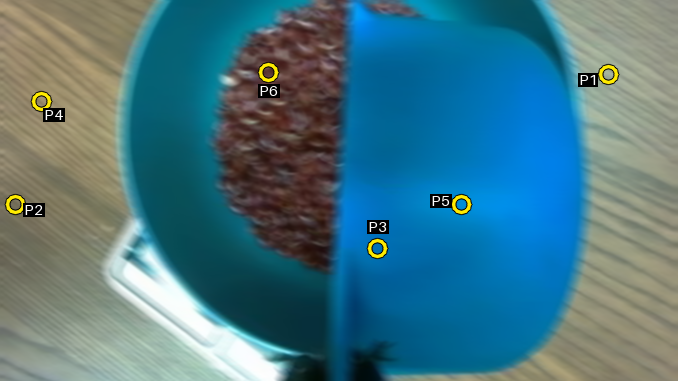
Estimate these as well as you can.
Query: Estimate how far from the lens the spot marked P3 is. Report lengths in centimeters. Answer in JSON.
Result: {"value_cm": 9.5}
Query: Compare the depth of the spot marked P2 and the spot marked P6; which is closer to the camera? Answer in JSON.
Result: {"value": "spot marked P6"}
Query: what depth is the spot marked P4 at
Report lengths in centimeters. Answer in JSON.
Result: {"value_cm": 31.5}
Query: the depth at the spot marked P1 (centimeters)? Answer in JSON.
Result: {"value_cm": 27.6}
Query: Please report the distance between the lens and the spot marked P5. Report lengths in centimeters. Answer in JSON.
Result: {"value_cm": 9.8}
